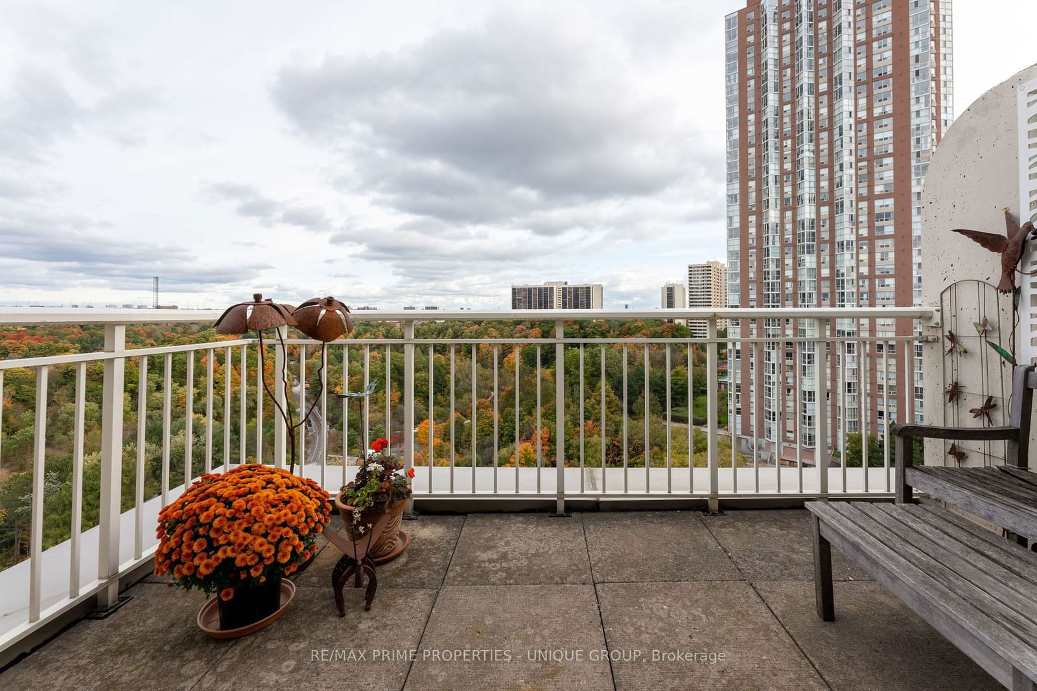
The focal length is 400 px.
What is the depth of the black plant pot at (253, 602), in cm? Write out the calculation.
Edges: (218, 613), (280, 594)
Real size ~ 23.7 cm
Apparent size = sqrt((280 - 218)**2 + (613 - 594)**2) = 65 px
Depth = focal length * real size / apparent size = 400 * 23.7 / 65 = 145.8 cm
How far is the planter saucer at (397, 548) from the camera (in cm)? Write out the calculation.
Edges: (407, 532), (378, 565)
Real size ~ 21.8 cm
Apparent size = sqrt((407 - 378)**2 + (565 - 532)**2) = 44 px
Depth = focal length * real size / apparent size = 400 * 21.8 / 44 = 198.2 cm
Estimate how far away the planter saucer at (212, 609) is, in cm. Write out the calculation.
Edges: (196, 623), (294, 598)
Real size ~ 38.2 cm
Apparent size = sqrt((294 - 196)**2 + (623 - 598)**2) = 101 px
Depth = focal length * real size / apparent size = 400 * 38.2 / 101 = 151.3 cm
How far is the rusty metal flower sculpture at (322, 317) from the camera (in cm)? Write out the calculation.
Edges: (293, 319), (351, 319)
Real size ~ 27.4 cm
Apparent size = 351 - 293 = 58 px
Depth = focal length * real size / apparent size = 400 * 27.4 / 58 = 189.0 cm
